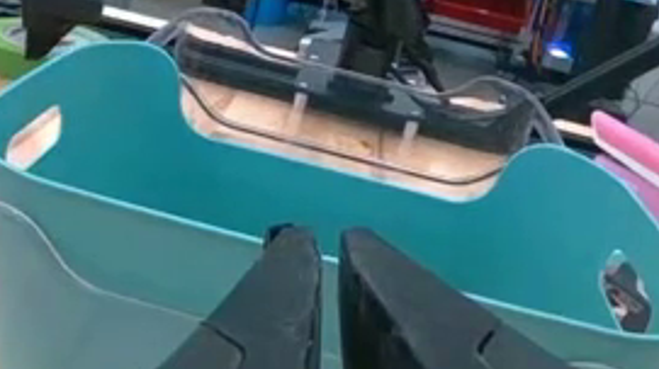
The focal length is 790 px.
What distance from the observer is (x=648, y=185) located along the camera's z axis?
642 mm

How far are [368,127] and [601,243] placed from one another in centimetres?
41.1

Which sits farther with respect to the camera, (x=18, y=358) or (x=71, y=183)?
(x=71, y=183)

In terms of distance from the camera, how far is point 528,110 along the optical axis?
75.9 cm

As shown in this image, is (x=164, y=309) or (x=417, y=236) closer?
(x=164, y=309)

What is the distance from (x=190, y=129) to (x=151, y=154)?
0.024m

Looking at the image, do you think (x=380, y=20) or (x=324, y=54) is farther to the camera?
(x=324, y=54)

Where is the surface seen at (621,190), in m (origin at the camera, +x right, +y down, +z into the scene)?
(0.124, 0.002, 0.351)

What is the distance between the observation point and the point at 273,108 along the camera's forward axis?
739mm

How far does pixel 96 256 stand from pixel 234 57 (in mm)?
581

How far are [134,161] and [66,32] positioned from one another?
0.232 m

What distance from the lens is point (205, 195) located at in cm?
40.6

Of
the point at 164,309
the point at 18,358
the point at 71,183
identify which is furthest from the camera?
the point at 71,183

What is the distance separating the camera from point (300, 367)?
6.8cm

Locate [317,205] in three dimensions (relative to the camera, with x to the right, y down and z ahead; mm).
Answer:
(-7, 10, 408)

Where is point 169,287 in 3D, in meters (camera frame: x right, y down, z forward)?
(-0.049, 0.031, 0.235)

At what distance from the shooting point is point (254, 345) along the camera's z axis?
7.1 cm

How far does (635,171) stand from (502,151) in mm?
144

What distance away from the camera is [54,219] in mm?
235

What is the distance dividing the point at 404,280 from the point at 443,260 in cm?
33.0

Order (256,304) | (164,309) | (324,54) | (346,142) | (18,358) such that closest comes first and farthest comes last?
(256,304)
(164,309)
(18,358)
(346,142)
(324,54)

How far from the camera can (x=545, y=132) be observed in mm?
735

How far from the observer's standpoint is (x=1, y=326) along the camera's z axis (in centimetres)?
26.1
